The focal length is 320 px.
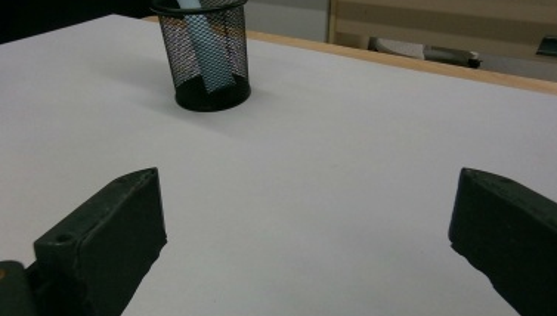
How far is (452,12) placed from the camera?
1.230 metres

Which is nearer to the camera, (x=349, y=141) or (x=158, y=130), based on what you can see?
(x=349, y=141)

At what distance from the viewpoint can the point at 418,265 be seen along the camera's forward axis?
0.181 m

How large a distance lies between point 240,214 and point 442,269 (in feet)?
0.410

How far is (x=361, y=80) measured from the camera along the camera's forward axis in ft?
1.239

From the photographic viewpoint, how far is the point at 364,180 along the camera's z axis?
0.238 meters

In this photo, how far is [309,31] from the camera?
5.056 ft

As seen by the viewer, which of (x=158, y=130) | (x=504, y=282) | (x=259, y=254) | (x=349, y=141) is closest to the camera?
(x=504, y=282)

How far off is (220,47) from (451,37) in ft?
4.245

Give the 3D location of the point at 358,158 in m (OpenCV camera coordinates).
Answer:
(0.064, 0.001, 0.259)

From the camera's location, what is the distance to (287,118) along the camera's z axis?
31.1 centimetres

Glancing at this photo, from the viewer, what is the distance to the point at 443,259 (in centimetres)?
18.3

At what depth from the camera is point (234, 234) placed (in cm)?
20.2

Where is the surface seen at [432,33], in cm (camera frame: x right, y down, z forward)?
(62.8, -51.1, 131.3)

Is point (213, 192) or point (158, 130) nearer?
point (213, 192)

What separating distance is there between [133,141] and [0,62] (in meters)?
0.331

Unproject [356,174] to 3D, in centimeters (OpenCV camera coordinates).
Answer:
(5.9, 1.3, 24.4)

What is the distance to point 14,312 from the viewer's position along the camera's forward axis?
0.159 ft

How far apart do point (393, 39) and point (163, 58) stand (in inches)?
48.31

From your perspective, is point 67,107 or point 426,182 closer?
point 426,182

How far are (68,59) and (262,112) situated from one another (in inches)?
12.89

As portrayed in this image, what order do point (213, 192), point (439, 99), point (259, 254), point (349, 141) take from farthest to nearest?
point (439, 99), point (349, 141), point (213, 192), point (259, 254)

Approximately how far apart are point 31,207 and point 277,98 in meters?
0.234
